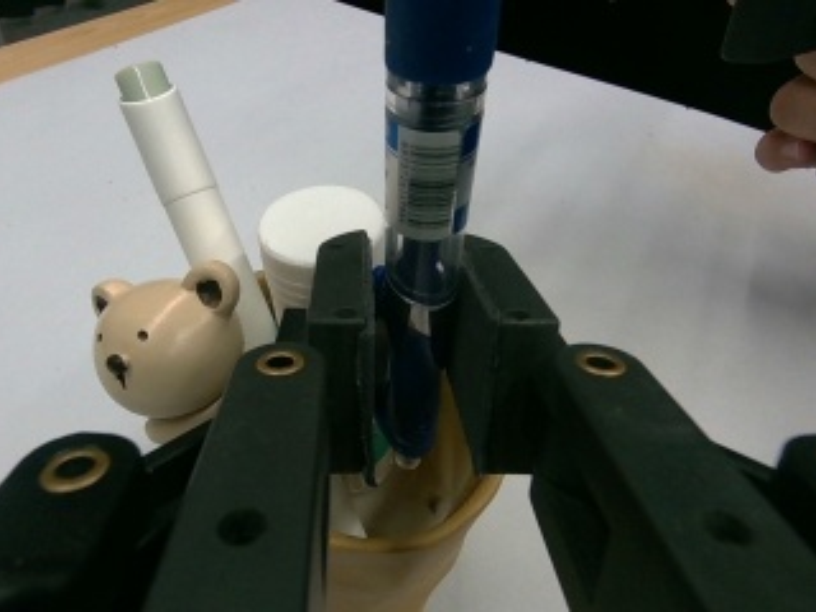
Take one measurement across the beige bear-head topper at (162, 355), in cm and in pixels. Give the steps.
Real size ≈ 2.6 cm
Edges: (95, 368), (243, 340)
Apparent size = sqrt((243 - 95)^2 + (368 - 340)^2) = 151 px
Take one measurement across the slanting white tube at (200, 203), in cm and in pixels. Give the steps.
Real size ≈ 1.2 cm
Edges: (169, 217), (221, 195)
Apparent size = sqrt((221 - 169)^2 + (217 - 195)^2) = 56 px
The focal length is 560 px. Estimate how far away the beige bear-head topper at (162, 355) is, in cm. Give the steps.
Depth = focal length * real size / apparent size = 560 * 2.6 / 151 = 9.6 cm
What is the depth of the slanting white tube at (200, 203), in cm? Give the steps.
Depth = focal length * real size / apparent size = 560 * 1.2 / 56 = 12.0 cm
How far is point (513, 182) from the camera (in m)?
0.317
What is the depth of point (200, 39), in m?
0.426
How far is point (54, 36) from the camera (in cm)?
45.2
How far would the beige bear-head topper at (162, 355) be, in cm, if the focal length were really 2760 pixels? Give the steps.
Depth = focal length * real size / apparent size = 2760 * 2.6 / 151 = 47.5 cm
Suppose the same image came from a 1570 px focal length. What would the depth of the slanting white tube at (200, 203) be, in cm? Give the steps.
Depth = focal length * real size / apparent size = 1570 * 1.2 / 56 = 33.6 cm
